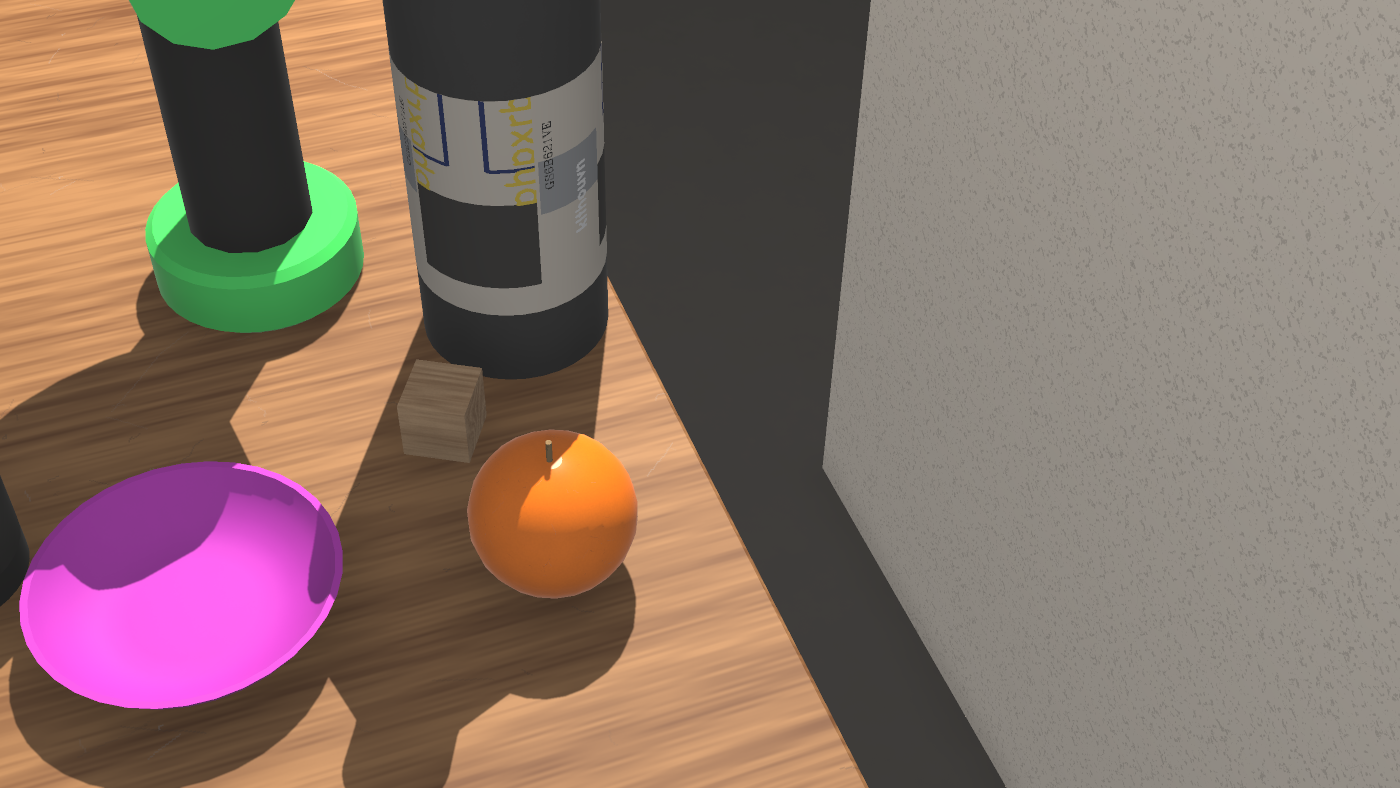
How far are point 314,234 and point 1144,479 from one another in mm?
545

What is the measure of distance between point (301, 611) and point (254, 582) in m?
0.030

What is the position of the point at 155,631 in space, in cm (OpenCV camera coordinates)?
(-21.6, 9.4, 67.6)

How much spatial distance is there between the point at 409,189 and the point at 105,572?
0.670 feet

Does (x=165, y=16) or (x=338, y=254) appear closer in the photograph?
(x=165, y=16)

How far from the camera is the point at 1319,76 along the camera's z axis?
0.815 meters

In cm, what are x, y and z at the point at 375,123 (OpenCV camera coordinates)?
(-17.6, -14.7, 92.4)

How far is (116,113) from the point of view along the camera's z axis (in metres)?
0.926

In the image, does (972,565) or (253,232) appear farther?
(972,565)

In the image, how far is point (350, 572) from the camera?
2.311ft

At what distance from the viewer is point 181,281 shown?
0.786 metres

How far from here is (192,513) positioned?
71.2 centimetres

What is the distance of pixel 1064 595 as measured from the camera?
1.213 metres

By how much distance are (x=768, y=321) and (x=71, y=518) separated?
1.162 m

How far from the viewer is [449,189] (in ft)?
2.341

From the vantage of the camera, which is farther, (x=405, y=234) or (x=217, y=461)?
(x=405, y=234)

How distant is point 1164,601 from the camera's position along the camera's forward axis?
1079 mm

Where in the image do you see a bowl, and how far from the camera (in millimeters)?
(181, 585), 693 millimeters
